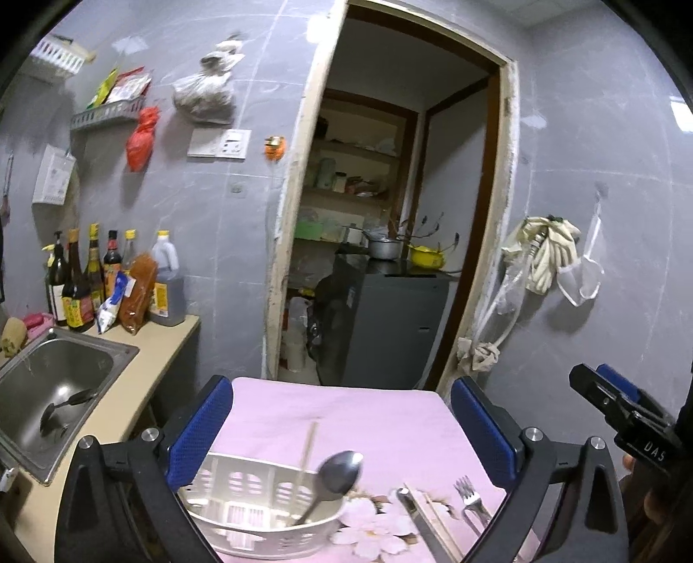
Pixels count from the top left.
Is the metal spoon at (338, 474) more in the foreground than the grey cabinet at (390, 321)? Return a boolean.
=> true
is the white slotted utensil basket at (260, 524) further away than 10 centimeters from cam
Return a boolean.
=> true
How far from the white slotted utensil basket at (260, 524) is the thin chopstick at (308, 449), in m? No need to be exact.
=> Close to 0.16 meters.
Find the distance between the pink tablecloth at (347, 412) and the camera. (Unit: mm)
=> It's roughly 477 millimeters from the lens.
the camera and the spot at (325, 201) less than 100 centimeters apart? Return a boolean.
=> false
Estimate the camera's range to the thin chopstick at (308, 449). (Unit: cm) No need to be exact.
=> It's roughly 37 centimeters from the lens.
